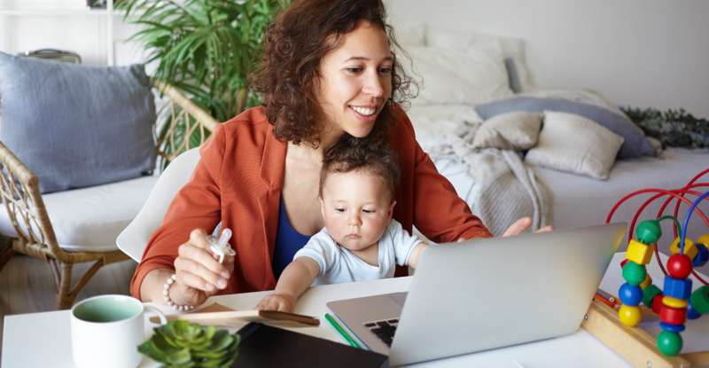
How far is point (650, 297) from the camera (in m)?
1.196
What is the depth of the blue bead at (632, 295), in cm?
111.8
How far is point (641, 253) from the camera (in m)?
1.096
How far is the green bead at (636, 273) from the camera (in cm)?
109.8
